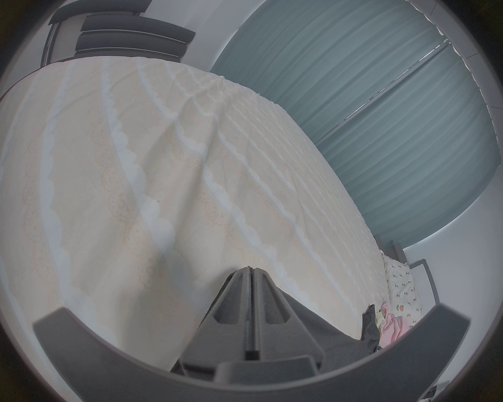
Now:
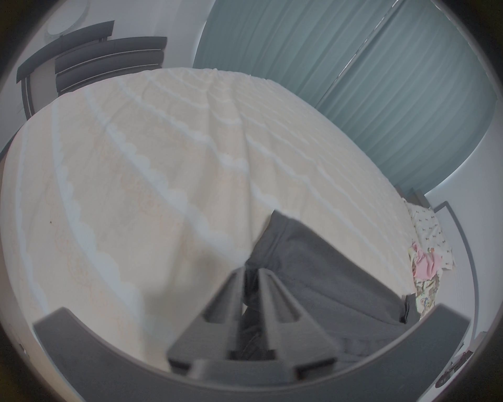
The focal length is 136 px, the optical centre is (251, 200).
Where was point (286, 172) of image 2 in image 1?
[245, 238]
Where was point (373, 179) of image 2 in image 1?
[357, 233]
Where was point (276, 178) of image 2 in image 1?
[223, 251]
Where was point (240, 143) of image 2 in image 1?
[187, 184]
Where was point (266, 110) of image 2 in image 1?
[256, 137]
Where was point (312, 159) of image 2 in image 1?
[292, 213]
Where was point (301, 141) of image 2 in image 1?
[286, 185]
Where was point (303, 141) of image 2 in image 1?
[288, 186]
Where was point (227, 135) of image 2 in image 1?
[174, 167]
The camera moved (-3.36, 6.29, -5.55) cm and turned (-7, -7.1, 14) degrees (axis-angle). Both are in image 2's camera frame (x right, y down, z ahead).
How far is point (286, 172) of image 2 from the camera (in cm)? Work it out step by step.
Same point in image 1: (245, 238)
Lens distortion: small
Without the rotation = (245, 238) rotated by (7, 7.1, -14) degrees = (269, 219)
Shift in y = 219 − 172 = 47 px
Pixels from centre = 219 − 200 = 19 px
Depth = (focal length × move down − pixels from centre × move ahead) ÷ shift = (136 × 6.29 − 19 × (-5.55)) ÷ 47 = (855.44 − (-105.45)) ÷ 47 = 960.89 ÷ 47 = 20.4 cm
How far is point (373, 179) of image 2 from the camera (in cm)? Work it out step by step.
Same point in image 1: (357, 233)
Lens distortion: too large to triangulate
Estimated depth ≈ 51.3 cm
